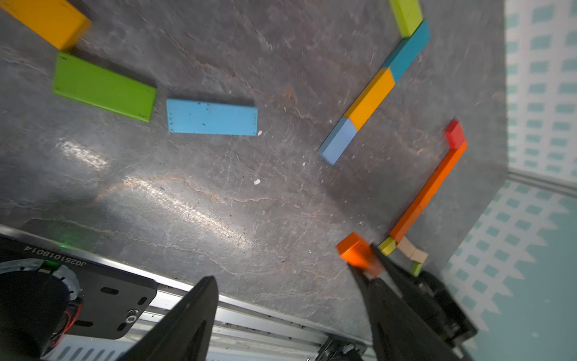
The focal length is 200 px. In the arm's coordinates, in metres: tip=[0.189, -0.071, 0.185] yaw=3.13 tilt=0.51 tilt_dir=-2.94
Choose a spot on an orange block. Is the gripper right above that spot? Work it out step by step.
Orange block: pixel (355, 251)
Spot straight below the gripper: (219, 171)
Offset right in the picture ≈ 0.119 m
Offset up in the picture ≈ -0.077 m
Picture right, in the arm's axes = (cos(yaw), sin(yaw)) = (cos(3.13), sin(3.13)) = (-1.000, 0.012)
Picture up, in the arm's axes = (-sin(yaw), cos(yaw)) = (-0.012, -1.000)
Move = offset right · picture right + offset up · picture up = 0.119 · (-1.000, 0.012) + (-0.077) · (-0.012, -1.000) = (-0.118, 0.078) m
New position = tip + move = (0.189, -0.071) + (-0.118, 0.078) = (0.071, 0.007) m
Distance to move = √((-0.118)² + 0.078²) = 0.141 m
Lined up (within 0.02 m)? 0.141 ≥ 0.02, so no
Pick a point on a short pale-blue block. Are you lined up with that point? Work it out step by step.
Short pale-blue block: pixel (193, 117)
Spot straight below the gripper: (219, 171)
Offset right in the picture ≈ -0.020 m
Offset up in the picture ≈ 0.061 m
Picture right, in the arm's axes = (cos(yaw), sin(yaw)) = (cos(3.13), sin(3.13)) = (-1.000, 0.012)
Picture up, in the arm's axes = (-sin(yaw), cos(yaw)) = (-0.012, -1.000)
Move = offset right · picture right + offset up · picture up = -0.020 · (-1.000, 0.012) + 0.061 · (-0.012, -1.000) = (0.019, -0.061) m
New position = tip + move = (0.189, -0.071) + (0.019, -0.061) = (0.208, -0.132) m
Distance to move = √(0.019² + (-0.061)²) = 0.064 m
Lined up (within 0.02 m)? 0.064 ≥ 0.02, so no
